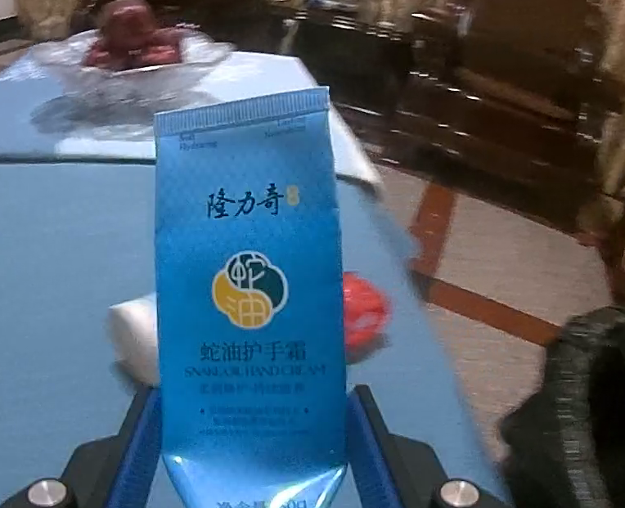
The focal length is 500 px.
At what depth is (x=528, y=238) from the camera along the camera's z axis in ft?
5.361

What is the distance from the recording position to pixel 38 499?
6.6 cm

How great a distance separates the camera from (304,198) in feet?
0.374

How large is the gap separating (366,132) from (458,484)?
6.728ft

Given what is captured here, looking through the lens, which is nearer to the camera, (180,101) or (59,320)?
(59,320)

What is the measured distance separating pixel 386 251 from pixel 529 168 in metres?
1.496

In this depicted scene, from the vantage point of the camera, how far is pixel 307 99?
115 mm

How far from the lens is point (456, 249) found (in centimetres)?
146.7

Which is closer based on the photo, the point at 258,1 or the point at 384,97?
the point at 384,97

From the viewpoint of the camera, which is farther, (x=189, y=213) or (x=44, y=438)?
(x=44, y=438)

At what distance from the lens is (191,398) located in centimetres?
11.2

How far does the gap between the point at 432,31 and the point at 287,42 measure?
91.5 centimetres

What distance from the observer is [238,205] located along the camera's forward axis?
11.6 cm

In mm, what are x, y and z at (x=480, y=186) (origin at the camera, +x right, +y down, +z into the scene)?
(661, -264, 1883)

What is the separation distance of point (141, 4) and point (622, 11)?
234.1 cm

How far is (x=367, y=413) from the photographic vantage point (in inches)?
4.19

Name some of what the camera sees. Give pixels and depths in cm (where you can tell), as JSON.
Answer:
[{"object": "blue hand-cream tube", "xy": [252, 297], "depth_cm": 11.3}, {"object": "red plastic bag", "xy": [365, 310], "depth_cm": 32.0}, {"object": "white cup", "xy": [133, 339], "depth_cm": 24.5}, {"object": "glass fruit bowl", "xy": [137, 78]}]

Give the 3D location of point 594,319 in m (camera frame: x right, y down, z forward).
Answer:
(0.217, 0.047, 0.340)
